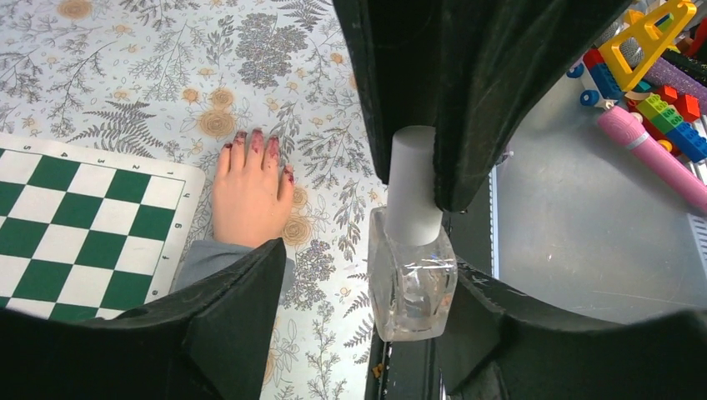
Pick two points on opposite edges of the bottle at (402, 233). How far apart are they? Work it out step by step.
Real size ≈ 2.3 cm
Endpoints: (370, 234), (444, 232)
Size in the image = √((444 - 370)² + (234 - 232)²) = 74 px
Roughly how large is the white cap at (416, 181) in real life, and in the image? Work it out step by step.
Real size ≈ 3.3 cm
Endpoints: (411, 245), (422, 126)
Size in the image = √((422 - 411)² + (245 - 126)²) = 120 px
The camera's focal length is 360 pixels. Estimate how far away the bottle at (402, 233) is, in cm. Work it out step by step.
Depth = focal length × real size / size in the image = 360 × 2.3 / 74 = 11.2 cm
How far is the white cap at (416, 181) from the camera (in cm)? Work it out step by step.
Depth = focal length × real size / size in the image = 360 × 3.3 / 120 = 9.9 cm
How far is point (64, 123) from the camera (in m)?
0.410
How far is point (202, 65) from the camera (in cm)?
48.8
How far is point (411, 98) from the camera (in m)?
0.093
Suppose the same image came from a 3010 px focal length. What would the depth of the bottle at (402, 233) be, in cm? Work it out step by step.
Depth = focal length × real size / size in the image = 3010 × 2.3 / 74 = 93.6 cm
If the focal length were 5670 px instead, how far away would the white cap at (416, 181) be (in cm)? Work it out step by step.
Depth = focal length × real size / size in the image = 5670 × 3.3 / 120 = 155.9 cm
